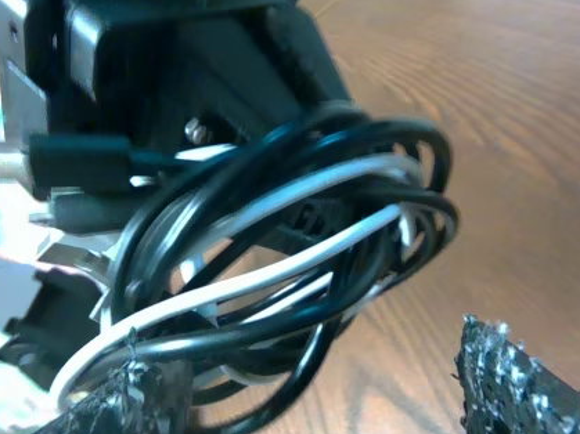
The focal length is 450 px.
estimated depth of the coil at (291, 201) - 0.103 m
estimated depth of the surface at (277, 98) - 0.113 m
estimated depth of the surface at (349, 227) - 0.111 m
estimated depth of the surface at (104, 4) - 0.101 m
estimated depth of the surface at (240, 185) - 0.099 m
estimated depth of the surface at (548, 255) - 0.317 m
